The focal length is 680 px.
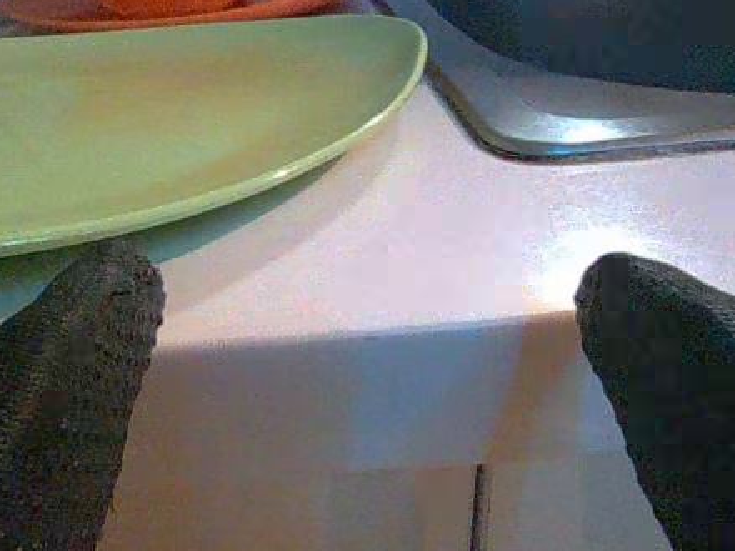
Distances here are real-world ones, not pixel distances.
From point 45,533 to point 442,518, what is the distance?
12.6cm

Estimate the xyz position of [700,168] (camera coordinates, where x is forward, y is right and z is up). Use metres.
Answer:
(0.180, 0.087, 0.028)

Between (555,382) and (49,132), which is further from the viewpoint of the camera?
(49,132)

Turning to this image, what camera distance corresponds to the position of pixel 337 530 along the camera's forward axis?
17.3 cm

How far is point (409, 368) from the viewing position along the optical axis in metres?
0.135

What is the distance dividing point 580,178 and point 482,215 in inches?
1.31

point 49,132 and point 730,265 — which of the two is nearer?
point 730,265

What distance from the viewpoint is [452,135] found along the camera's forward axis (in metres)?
0.208

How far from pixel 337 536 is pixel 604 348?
104 mm

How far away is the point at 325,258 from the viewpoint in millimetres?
151

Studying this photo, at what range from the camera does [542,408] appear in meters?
0.140

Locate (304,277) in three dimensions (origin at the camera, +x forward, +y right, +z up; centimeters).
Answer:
(14.4, -1.4, 0.0)

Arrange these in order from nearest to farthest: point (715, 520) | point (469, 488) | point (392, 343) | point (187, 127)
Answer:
point (715, 520) → point (392, 343) → point (469, 488) → point (187, 127)

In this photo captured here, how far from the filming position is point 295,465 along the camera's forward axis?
147 millimetres

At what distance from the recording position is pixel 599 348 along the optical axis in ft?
0.325

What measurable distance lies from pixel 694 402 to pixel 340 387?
74 millimetres

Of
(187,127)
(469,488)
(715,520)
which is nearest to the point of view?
(715,520)

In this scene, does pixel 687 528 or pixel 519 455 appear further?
pixel 519 455

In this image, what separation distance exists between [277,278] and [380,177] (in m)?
0.054

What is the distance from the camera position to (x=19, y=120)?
23.4 centimetres

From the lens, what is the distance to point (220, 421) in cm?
13.7

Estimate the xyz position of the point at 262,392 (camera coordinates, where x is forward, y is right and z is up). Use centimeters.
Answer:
(13.5, -2.1, -2.3)
